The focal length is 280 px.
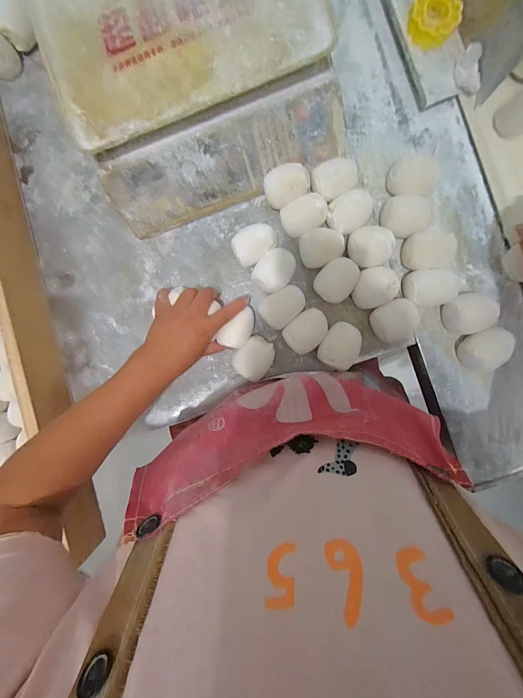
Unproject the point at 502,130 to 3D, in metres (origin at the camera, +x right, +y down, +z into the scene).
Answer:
(0.334, -0.303, 0.390)

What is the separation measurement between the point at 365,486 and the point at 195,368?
30.9 centimetres

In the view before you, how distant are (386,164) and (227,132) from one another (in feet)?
0.758

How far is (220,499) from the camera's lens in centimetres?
21.9

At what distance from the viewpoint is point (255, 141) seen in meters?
0.369

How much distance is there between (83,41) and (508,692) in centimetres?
65.6

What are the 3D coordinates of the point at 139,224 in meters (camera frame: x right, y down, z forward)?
(-0.183, -0.187, 0.422)

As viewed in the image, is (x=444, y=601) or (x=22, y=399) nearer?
(x=444, y=601)

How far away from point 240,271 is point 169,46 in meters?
0.270

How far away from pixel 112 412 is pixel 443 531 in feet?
1.060

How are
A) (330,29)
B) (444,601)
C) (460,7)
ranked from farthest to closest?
(460,7)
(330,29)
(444,601)

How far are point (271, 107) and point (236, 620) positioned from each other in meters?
0.488

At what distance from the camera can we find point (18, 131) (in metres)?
0.458

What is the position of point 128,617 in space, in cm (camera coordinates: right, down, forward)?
(-8.1, 16.4, 17.2)

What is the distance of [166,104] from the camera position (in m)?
0.336

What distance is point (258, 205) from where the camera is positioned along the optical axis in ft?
1.398

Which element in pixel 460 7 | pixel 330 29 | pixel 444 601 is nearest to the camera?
pixel 444 601

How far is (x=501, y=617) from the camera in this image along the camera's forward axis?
0.149 meters

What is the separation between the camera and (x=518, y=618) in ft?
0.484

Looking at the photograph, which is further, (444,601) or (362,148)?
(362,148)

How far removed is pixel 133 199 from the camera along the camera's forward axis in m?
0.396

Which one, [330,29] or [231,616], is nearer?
[231,616]

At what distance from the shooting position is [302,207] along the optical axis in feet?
1.244
